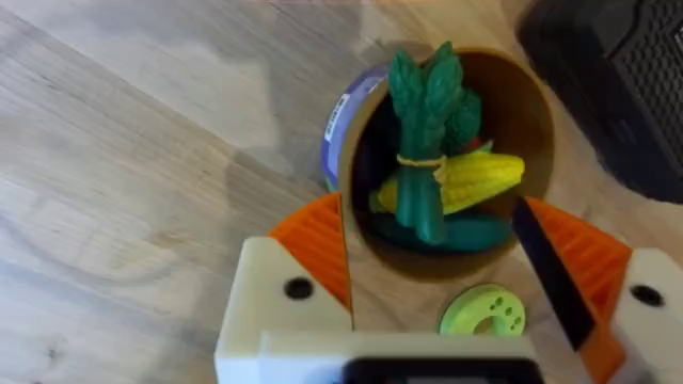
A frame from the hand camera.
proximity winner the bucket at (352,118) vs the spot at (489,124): bucket at (352,118)
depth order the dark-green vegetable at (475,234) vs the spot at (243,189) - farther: spot at (243,189)
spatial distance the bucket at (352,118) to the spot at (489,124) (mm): 116
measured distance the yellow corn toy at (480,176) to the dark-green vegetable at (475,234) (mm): 44
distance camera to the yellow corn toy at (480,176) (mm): 221
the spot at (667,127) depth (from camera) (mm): 307
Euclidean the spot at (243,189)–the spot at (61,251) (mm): 127
